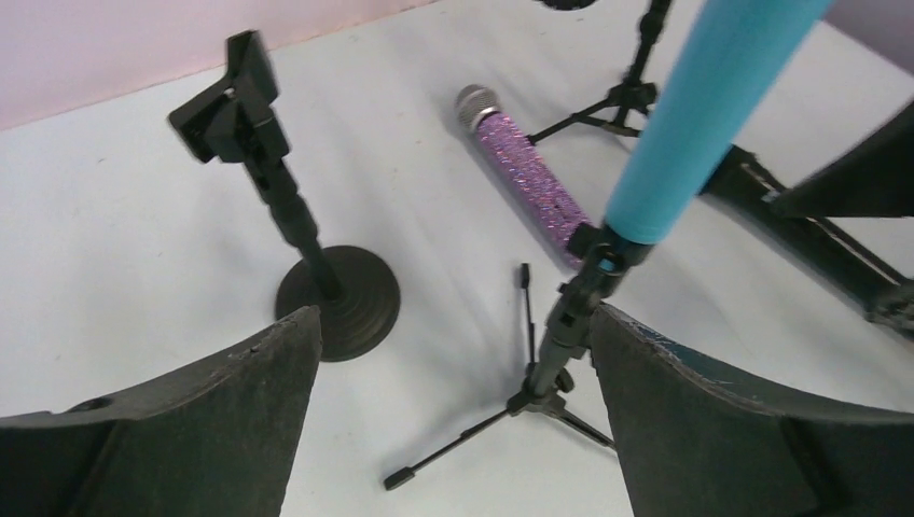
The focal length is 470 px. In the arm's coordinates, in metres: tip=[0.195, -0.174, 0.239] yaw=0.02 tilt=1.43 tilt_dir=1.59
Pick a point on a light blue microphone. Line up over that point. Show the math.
Light blue microphone: at (747, 35)
Spot straight below the gripper: (468, 450)
Error right in the image ~ 0.093 m
Error up in the image ~ 0.073 m
Image right, in the arm's axes = (cos(yaw), sin(yaw)) = (cos(0.02), sin(0.02)) = (1.000, 0.020)
Image up, in the arm's axes = (-sin(yaw), cos(yaw)) = (-0.020, 1.000)
Move = error right * image right + error up * image up = 0.093 * (1.000, 0.020) + 0.073 * (-0.020, 1.000) = (0.092, 0.075) m
Target = tip + move = (0.195, -0.174) + (0.092, 0.075) = (0.287, -0.099) m
Distance to move = sqrt(0.092**2 + 0.075**2) = 0.119 m
Lined up to begin with (within 0.02 m)? 0.119 >= 0.02, so no
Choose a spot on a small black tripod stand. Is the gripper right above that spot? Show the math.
Small black tripod stand: at (546, 404)
Spot straight below the gripper: (468, 450)
Error right in the image ~ 0.058 m
Error up in the image ~ 0.025 m
Image right, in the arm's axes = (cos(yaw), sin(yaw)) = (cos(0.02), sin(0.02)) = (1.000, 0.020)
Image up, in the arm's axes = (-sin(yaw), cos(yaw)) = (-0.020, 1.000)
Move = error right * image right + error up * image up = 0.058 * (1.000, 0.020) + 0.025 * (-0.020, 1.000) = (0.058, 0.026) m
Target = tip + move = (0.195, -0.174) + (0.058, 0.026) = (0.253, -0.148) m
Distance to move = sqrt(0.058**2 + 0.026**2) = 0.064 m
Lined up (within 0.02 m)? 0.064 >= 0.02, so no
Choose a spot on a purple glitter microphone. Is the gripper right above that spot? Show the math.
Purple glitter microphone: at (556, 214)
Spot straight below the gripper: (468, 450)
Error right in the image ~ 0.084 m
Error up in the image ~ 0.193 m
Image right, in the arm's axes = (cos(yaw), sin(yaw)) = (cos(0.02), sin(0.02)) = (1.000, 0.020)
Image up, in the arm's axes = (-sin(yaw), cos(yaw)) = (-0.020, 1.000)
Move = error right * image right + error up * image up = 0.084 * (1.000, 0.020) + 0.193 * (-0.020, 1.000) = (0.080, 0.195) m
Target = tip + move = (0.195, -0.174) + (0.080, 0.195) = (0.275, 0.021) m
Distance to move = sqrt(0.080**2 + 0.195**2) = 0.211 m
Lined up (within 0.02 m)? 0.211 >= 0.02, so no
